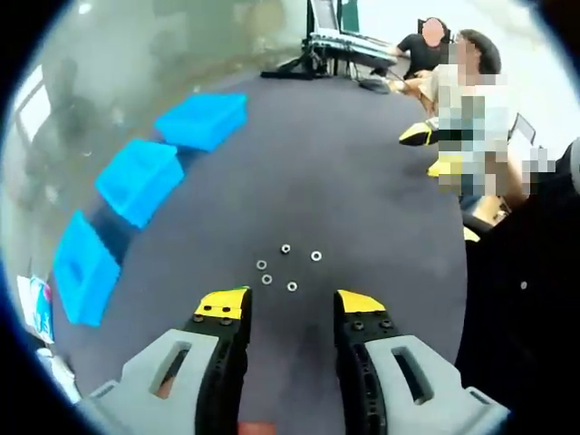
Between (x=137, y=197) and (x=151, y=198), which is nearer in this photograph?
(x=137, y=197)

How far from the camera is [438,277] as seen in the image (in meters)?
0.165

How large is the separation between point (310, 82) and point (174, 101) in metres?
0.416

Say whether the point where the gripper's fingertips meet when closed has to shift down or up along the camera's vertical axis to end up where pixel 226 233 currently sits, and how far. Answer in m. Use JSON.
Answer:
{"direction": "up", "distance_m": 0.024}

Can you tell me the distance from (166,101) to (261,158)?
410mm

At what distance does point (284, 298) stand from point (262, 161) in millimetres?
189

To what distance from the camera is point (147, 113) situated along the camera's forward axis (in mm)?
348

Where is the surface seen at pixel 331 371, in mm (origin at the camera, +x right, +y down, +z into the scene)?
(30, 140, 121)

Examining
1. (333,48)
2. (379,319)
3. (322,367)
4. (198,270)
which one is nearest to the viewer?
(379,319)

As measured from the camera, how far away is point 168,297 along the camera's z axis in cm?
15.5

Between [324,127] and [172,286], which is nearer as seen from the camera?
[172,286]

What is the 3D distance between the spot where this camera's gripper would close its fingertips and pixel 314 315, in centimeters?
5.6

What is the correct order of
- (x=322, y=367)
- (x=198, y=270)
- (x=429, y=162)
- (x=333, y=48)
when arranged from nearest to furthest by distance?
(x=322, y=367), (x=198, y=270), (x=429, y=162), (x=333, y=48)

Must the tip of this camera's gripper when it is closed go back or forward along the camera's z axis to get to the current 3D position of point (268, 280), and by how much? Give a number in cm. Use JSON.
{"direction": "forward", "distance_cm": 4.9}

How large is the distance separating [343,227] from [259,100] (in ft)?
1.244

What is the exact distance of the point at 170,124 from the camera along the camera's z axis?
0.272 meters

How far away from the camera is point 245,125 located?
0.336 metres

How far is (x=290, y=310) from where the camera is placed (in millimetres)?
157

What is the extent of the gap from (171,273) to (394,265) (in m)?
0.242

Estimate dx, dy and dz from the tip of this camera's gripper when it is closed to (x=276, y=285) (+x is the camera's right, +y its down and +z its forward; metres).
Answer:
(-0.016, 0.021, 0.046)

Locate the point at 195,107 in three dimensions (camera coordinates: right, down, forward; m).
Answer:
(-0.225, -0.227, 0.340)

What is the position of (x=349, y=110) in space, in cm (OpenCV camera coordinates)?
(11.6, -22.1, 37.5)

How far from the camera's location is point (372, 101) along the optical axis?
0.418m

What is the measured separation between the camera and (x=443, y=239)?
192mm

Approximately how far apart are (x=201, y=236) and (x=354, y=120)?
0.339 m

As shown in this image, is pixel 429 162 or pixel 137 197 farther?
pixel 429 162

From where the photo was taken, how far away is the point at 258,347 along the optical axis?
5.32 inches
